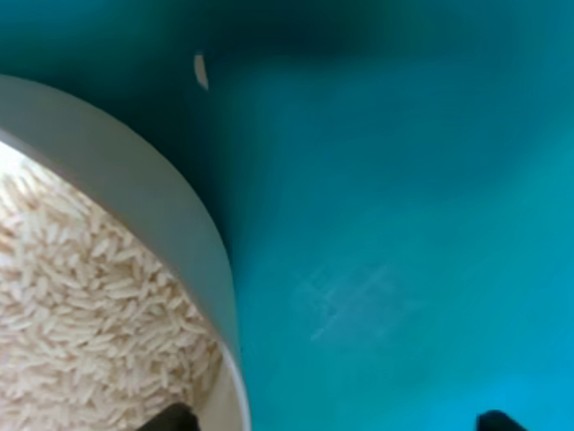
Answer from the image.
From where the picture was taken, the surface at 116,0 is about 110 millimeters away.
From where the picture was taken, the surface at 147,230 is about 89 millimeters away.
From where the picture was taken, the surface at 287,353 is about 145 millimeters away.
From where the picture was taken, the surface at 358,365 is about 145 millimeters away.
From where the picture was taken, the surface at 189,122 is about 119 millimeters away.
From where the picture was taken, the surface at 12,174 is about 119 millimeters away.
